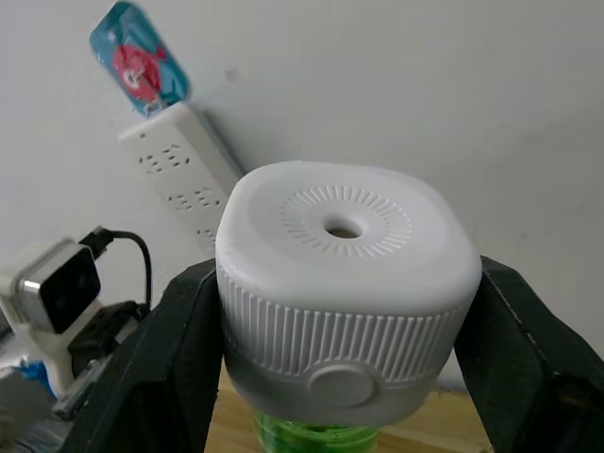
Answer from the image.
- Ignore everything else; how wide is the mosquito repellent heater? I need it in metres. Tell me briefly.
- Just about 0.049 m.
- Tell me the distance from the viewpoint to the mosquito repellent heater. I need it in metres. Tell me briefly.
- About 0.071 m from the camera.
